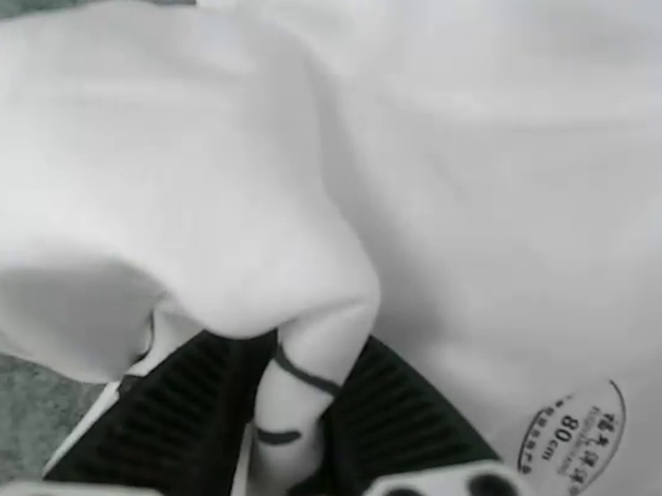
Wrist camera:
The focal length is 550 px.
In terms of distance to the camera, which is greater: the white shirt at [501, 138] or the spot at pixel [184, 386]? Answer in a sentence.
Ranking the white shirt at [501, 138] and the spot at pixel [184, 386] by depth, the farther comes out as the white shirt at [501, 138].
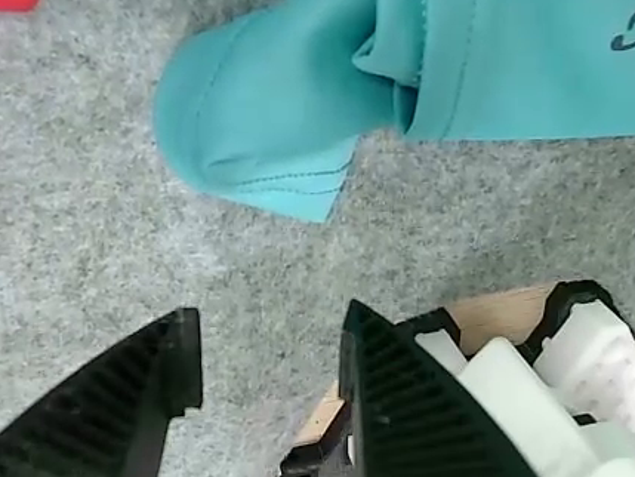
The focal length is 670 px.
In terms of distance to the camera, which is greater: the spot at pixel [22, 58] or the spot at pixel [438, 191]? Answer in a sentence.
Ranking the spot at pixel [22, 58] and the spot at pixel [438, 191] by depth, the farther comes out as the spot at pixel [438, 191].
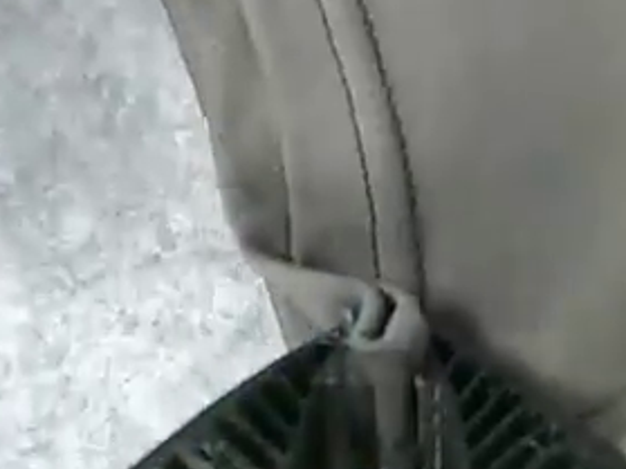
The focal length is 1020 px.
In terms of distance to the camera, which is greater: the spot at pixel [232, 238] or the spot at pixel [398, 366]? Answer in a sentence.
Ranking the spot at pixel [232, 238] and the spot at pixel [398, 366] by depth, the farther comes out as the spot at pixel [232, 238].
